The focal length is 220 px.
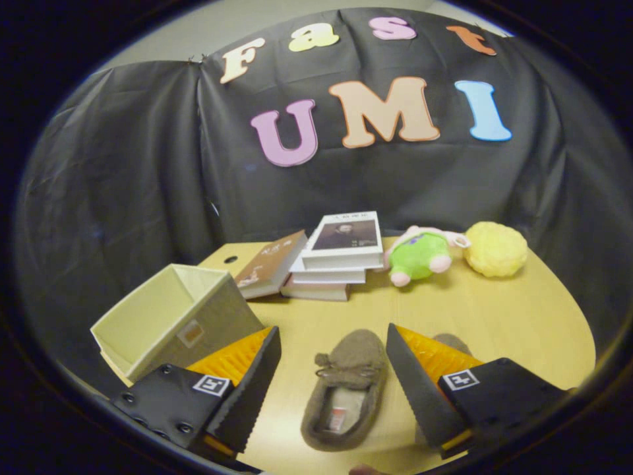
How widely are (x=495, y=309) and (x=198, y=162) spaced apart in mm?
1252

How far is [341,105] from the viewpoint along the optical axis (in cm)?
67.7

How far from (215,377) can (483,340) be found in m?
0.391

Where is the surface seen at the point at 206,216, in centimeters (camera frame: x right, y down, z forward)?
(-53.8, -12.3, 96.0)

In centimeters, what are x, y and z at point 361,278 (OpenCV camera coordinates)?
(9.4, 9.9, 43.7)

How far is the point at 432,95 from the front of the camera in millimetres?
520

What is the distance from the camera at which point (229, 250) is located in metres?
0.879

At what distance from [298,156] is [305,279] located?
24.96 inches

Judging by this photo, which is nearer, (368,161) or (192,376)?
(192,376)

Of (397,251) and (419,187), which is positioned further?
(419,187)

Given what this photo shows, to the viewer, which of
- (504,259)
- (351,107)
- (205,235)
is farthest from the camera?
(205,235)

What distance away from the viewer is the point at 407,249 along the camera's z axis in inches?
17.11

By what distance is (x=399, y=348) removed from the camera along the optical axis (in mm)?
110

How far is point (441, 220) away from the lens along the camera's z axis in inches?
29.00

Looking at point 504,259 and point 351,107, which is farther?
point 351,107

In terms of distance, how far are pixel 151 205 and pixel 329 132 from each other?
31.70 inches

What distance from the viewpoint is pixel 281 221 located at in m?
1.024

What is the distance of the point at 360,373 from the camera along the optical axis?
213mm

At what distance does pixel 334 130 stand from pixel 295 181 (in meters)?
0.300

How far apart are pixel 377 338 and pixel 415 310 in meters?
0.144

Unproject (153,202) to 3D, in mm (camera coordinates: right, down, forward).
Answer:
(-700, -179, 718)

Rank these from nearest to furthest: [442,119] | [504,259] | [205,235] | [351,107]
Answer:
[504,259], [442,119], [351,107], [205,235]

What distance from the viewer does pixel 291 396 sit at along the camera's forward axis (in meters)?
0.245
